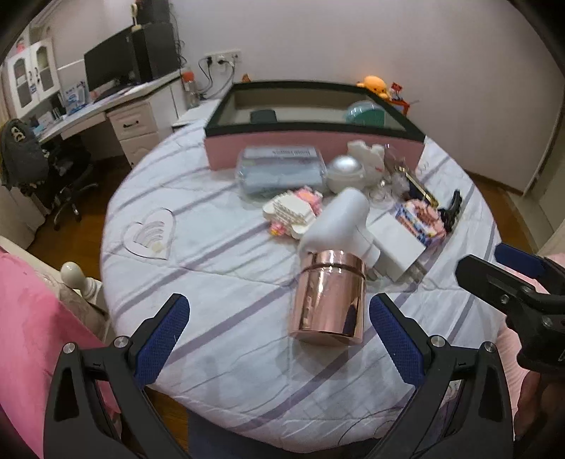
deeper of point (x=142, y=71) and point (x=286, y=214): point (x=142, y=71)
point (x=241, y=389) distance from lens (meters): 0.113
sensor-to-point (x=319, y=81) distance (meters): 0.362
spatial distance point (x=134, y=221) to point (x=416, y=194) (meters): 0.320
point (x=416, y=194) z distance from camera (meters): 0.210
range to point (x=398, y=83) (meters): 1.063
